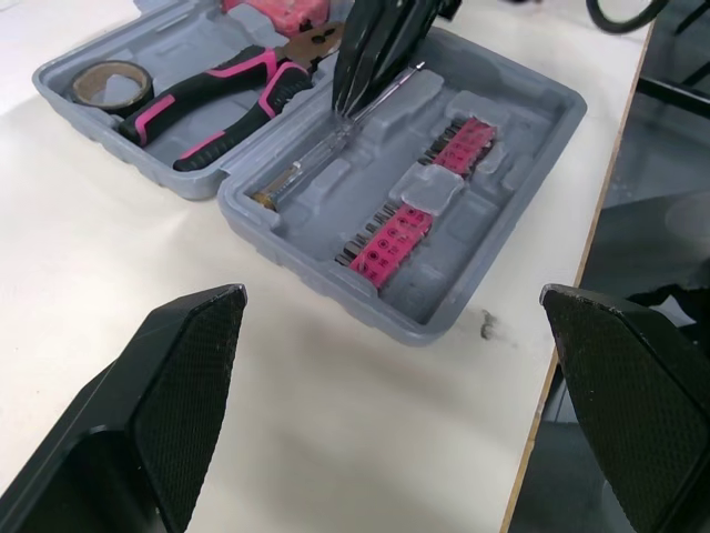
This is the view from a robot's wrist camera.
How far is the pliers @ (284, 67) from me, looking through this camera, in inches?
9.8
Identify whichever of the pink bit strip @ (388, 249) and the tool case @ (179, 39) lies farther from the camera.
tool case
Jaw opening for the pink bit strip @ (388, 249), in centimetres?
1.7
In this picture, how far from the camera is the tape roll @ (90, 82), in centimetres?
23.8
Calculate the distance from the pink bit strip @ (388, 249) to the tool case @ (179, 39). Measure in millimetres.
195
